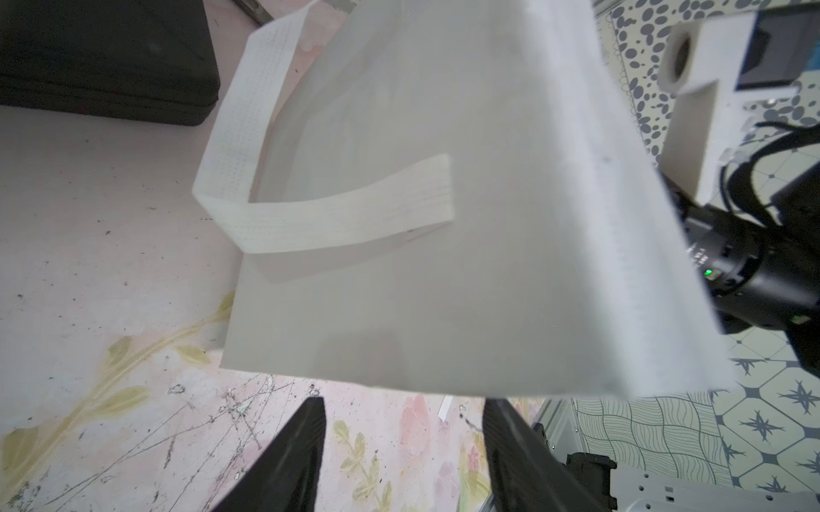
Input: Please give the horizontal and the vertical move that line up the jaws with the black case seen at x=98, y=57. In inches, please.
Output: Needs 7.0 in to the left and 4.2 in up to point at the black case.
Input: How far away along the pointing direction is the black case from the gripper fingertips (inches)?
Output: Roughly 5.3 in ahead of the tips.
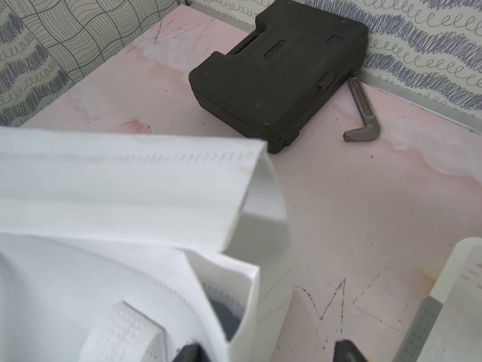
Input: Please give the horizontal and the vertical move that line up the jaws with the black case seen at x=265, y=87. In inches, please.
Output: Needs 0.1 in to the left and 2.2 in up to point at the black case.
Input: How far away along the pointing direction is the black case from the gripper fingertips (inches)?
Output: Roughly 13.5 in ahead of the tips.
